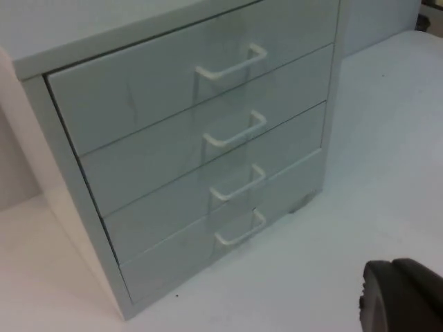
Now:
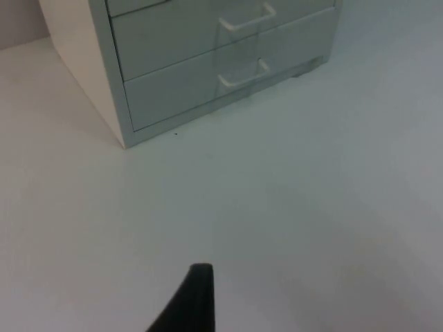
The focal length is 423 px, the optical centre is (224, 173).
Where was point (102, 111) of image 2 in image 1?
[99, 281]
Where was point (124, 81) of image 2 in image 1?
[120, 263]
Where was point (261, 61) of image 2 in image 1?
[256, 211]
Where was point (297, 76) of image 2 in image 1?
[293, 212]
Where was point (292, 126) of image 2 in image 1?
[295, 274]
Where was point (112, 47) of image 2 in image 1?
[105, 240]
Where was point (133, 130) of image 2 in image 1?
[131, 303]
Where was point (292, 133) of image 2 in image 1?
[296, 282]
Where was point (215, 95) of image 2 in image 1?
[213, 250]
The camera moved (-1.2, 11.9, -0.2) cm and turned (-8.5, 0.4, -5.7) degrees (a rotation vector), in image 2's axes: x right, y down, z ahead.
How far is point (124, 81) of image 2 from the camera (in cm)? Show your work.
Same point in image 1: (120, 263)
Lens distortion: small
Without the rotation = (120, 263) rotated by (8.5, -0.4, 5.7) degrees = (114, 189)
Disparity in y = 189 − 81 = 108 px
Pixels from centre = 189 − 173 = 16 px
Depth = (focal length × move down − pixels from centre × move ahead) / disparity = (423 × 11.9 − 16 × (-0.2)) / 108 = (5033.7 − (-3.2)) / 108 = 5036.9 / 108 = 46.6 cm
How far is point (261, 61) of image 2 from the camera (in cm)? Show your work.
Same point in image 1: (256, 211)
Lens distortion: small
Without the rotation = (256, 211) rotated by (8.5, -0.4, 5.7) degrees = (252, 151)
Disparity in y = 151 − 61 = 90 px
Pixels from centre = 151 − 173 = -22 px
Depth = (focal length × move down − pixels from centre × move ahead) / disparity = (423 × 11.9 − (-22) × (-0.2)) / 90 = (5033.7 − 4.4) / 90 = 5029.3 / 90 = 55.9 cm
